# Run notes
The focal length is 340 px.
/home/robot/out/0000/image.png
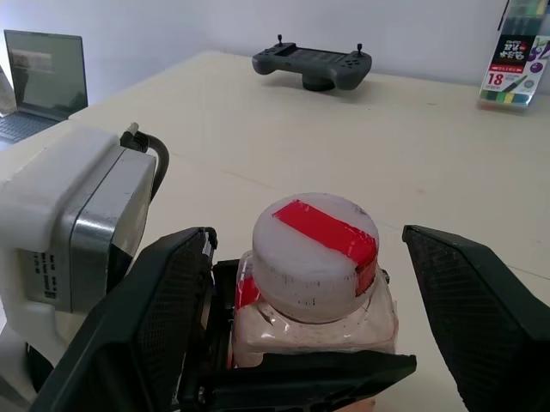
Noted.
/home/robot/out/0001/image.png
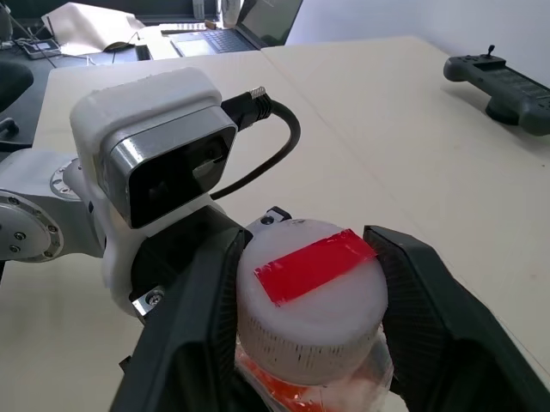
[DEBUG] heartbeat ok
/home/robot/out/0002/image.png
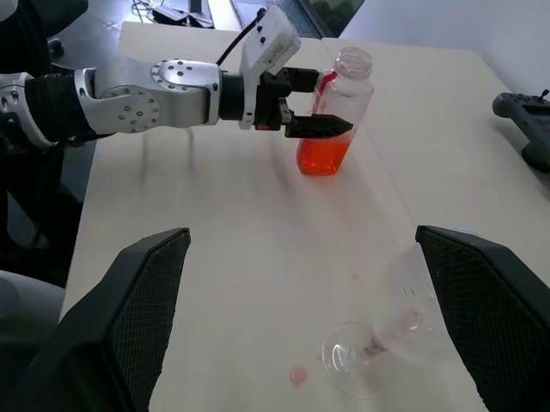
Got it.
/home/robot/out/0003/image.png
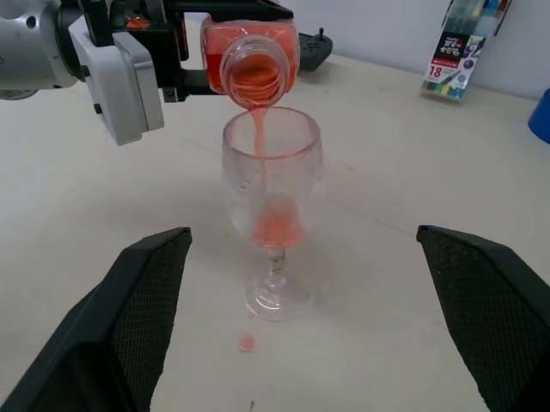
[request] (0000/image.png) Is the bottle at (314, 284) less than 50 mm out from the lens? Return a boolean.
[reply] False
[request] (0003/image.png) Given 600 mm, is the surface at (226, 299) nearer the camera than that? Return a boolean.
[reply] True
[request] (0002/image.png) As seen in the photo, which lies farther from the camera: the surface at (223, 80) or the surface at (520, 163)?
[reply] surface at (520, 163)
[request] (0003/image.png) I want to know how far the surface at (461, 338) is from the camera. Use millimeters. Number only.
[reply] 81
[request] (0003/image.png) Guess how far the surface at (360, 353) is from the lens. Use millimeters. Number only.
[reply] 275
